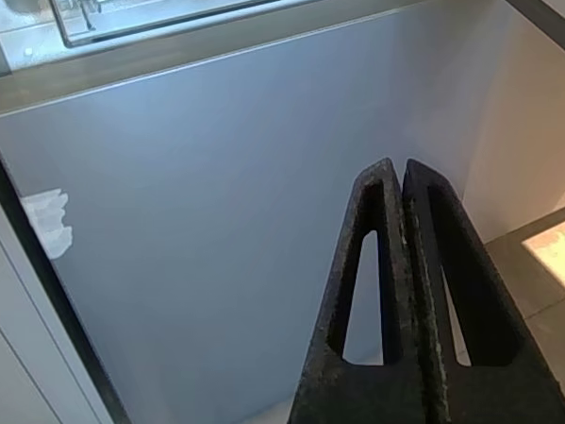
Operator: What's the camera-distance offset of the spot at <256, 221> beyond the spot at <83, 77>? Round it.
Robot: 0.19 meters
Operator: Camera-to-spot at <551, 231> range? Round it.
Robot: 1.49 meters
Operator: From the camera's point of view, is the spot at <1, 367> more than 0.4 meters away? Answer yes or no.
Robot: yes
